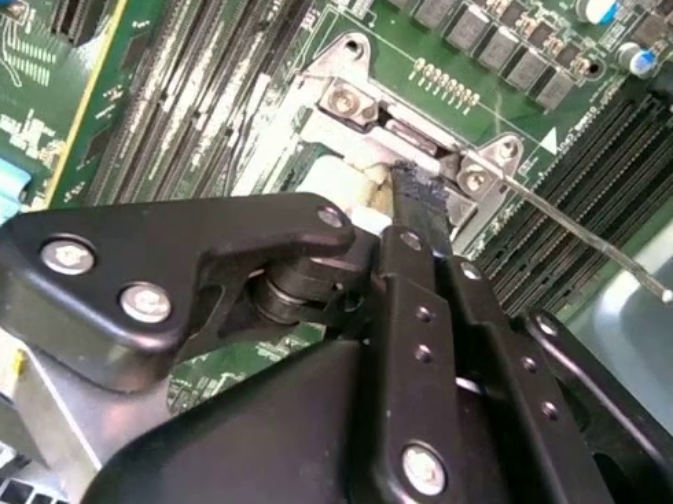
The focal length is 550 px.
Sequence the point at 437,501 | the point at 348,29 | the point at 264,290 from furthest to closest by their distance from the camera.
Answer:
the point at 348,29, the point at 264,290, the point at 437,501

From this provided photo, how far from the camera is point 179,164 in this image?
0.17 metres

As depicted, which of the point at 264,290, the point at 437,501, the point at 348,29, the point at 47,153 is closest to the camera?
the point at 437,501

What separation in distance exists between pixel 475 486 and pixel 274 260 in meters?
0.06

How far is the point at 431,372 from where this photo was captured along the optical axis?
79 mm

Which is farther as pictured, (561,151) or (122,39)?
(561,151)

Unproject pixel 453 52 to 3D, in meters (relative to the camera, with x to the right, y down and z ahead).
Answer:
(0.033, -0.056, 0.151)

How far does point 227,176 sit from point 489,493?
125mm

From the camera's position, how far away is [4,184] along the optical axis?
0.560 feet

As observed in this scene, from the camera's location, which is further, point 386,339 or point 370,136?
point 370,136

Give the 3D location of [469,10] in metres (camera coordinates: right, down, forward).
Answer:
(0.034, -0.062, 0.137)

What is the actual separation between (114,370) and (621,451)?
86 millimetres

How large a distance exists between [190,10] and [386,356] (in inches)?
4.45

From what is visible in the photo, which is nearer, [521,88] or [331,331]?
[331,331]

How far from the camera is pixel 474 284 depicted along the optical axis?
12.1cm

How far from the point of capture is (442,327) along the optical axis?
0.302ft

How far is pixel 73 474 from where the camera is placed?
0.222ft

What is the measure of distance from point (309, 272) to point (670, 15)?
0.12m

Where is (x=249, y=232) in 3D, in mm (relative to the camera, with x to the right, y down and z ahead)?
(-15, -3, 96)

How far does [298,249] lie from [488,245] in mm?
97

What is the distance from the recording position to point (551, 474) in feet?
0.23

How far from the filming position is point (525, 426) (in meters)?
0.08

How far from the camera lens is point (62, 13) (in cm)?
14.0
